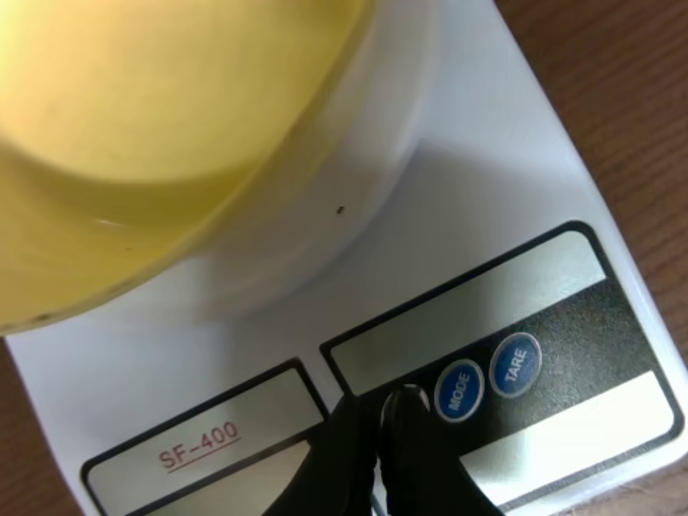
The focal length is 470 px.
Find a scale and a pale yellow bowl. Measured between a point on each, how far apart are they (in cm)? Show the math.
Scale: pixel (479, 303), depth ≈ 10.7 cm
Pale yellow bowl: pixel (119, 113), depth ≈ 9.9 cm
Offset across the image ≈ 8.9 cm
Depth offset = 10.7 − 9.9 = 0.8 cm
Total distance = √(offset across the image² + depth offset²) = √(8.9² + 0.8²) = 8.9 cm
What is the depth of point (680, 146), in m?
0.120
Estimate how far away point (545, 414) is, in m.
0.107
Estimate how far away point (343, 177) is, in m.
0.102
